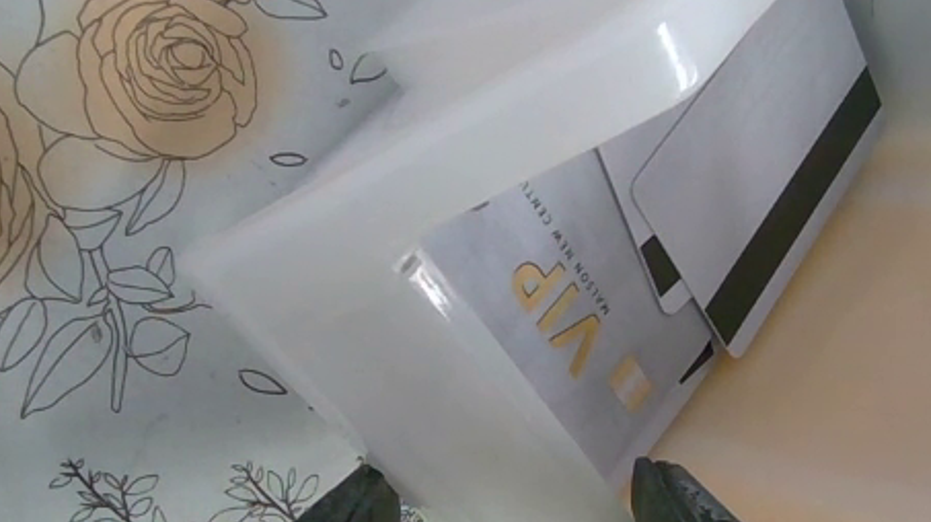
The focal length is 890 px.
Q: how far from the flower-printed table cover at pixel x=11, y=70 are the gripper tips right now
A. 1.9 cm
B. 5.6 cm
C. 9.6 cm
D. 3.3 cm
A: C
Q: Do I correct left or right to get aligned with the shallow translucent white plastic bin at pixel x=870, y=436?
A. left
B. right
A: B
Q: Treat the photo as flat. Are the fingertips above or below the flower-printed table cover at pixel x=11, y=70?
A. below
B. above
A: A
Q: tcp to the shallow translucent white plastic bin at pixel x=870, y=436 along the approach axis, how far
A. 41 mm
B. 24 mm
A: B
